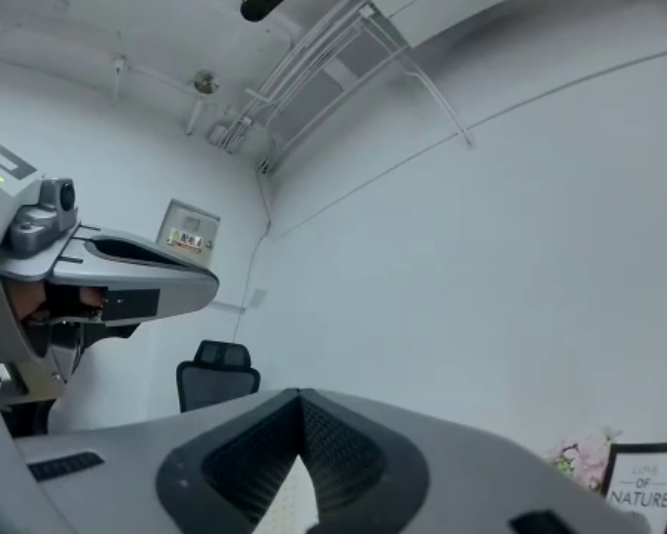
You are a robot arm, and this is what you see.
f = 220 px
The distance between the camera and pixel 196,83 comes out to 1.14 m.
In camera coordinates, pixel 274,98 has a depth of 1.56 m.
The camera is separated from pixel 316,131 by 1.86 m.
